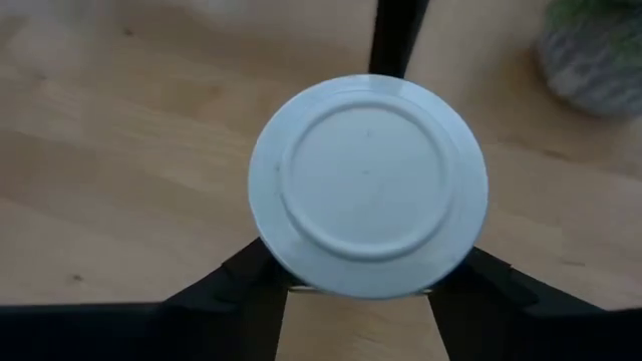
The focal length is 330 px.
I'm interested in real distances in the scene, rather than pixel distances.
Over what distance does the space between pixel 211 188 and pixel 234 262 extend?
0.138 metres

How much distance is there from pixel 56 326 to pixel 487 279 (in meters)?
0.071

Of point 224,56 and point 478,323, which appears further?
point 224,56

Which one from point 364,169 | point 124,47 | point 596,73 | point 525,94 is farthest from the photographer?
point 124,47

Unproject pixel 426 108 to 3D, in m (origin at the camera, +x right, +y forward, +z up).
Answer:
(0.024, 0.074, 0.017)

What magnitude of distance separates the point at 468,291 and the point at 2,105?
1.022 feet

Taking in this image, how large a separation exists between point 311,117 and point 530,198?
0.601 ft

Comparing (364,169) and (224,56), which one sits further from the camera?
(224,56)

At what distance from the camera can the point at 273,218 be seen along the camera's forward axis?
0.221 feet

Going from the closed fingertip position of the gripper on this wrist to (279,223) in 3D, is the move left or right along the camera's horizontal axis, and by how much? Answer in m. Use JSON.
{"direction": "left", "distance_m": 0.020}

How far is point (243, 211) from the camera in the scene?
0.199 meters

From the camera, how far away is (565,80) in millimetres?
195

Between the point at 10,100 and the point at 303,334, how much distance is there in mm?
259

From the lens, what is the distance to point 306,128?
69 mm

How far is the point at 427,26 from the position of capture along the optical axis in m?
0.240

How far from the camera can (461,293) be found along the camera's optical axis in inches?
3.01

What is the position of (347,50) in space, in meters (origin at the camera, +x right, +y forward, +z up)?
(0.018, 0.235, 0.095)

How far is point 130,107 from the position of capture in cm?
22.4

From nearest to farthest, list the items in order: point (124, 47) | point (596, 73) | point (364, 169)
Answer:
point (364, 169) → point (596, 73) → point (124, 47)

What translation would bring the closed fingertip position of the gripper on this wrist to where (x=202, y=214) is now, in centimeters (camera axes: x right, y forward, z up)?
(-8.5, 9.0, -0.1)

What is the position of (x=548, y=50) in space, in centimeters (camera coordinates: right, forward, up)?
(14.1, 20.1, 8.2)

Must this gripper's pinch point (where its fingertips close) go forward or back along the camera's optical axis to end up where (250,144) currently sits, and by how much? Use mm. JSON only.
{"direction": "forward", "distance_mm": 104}

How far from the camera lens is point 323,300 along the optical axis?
18.2cm

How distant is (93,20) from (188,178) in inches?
6.30

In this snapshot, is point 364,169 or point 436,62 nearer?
point 364,169

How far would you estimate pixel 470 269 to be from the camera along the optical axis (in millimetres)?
73

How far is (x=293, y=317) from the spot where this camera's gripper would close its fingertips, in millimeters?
94
